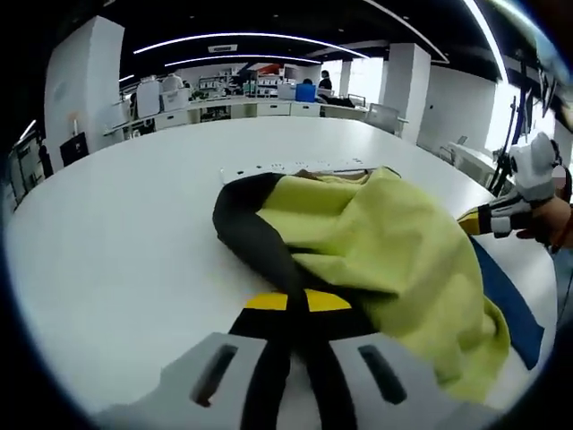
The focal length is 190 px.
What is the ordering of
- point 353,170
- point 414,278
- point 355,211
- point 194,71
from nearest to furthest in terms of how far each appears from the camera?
point 414,278 < point 355,211 < point 353,170 < point 194,71

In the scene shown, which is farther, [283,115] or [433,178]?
[283,115]

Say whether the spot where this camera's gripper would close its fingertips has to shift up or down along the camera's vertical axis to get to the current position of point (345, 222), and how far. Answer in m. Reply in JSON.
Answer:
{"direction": "up", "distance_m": 0.041}

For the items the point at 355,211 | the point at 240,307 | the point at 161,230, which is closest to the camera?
the point at 240,307

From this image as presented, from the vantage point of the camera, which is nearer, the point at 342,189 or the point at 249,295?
the point at 249,295

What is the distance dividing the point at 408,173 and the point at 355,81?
6081 mm

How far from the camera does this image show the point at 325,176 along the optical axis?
0.28 m

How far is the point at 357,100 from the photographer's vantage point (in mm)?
3829

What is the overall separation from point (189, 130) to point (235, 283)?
63.6 centimetres

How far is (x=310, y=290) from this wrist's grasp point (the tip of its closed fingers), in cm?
2.0

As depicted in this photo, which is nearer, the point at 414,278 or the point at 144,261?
the point at 414,278

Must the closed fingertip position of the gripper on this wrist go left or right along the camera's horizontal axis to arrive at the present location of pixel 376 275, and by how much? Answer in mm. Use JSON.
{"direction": "right", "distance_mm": 52}

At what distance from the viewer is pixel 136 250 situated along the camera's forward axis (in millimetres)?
139

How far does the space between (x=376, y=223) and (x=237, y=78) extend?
20.794 ft

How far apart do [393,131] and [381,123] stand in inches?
8.53

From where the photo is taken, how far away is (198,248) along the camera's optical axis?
15.6cm

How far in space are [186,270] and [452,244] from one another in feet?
0.65

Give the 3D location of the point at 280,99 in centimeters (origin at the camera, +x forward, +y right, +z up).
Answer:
(218.2, -18.6, 144.8)

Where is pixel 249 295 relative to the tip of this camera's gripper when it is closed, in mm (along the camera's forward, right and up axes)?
(2, -31, -12)

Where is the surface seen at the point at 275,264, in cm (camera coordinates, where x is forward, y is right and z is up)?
(12.1, -1.3, -3.6)

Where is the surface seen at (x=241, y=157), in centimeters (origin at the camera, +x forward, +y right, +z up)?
(33.9, -10.1, 10.0)

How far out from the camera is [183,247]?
15.4cm

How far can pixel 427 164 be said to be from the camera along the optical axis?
0.45 meters

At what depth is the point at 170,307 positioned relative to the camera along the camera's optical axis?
4.11 inches

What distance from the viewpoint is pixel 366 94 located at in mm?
4499

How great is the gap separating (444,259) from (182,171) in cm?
36.0

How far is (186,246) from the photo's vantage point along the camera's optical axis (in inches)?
6.10
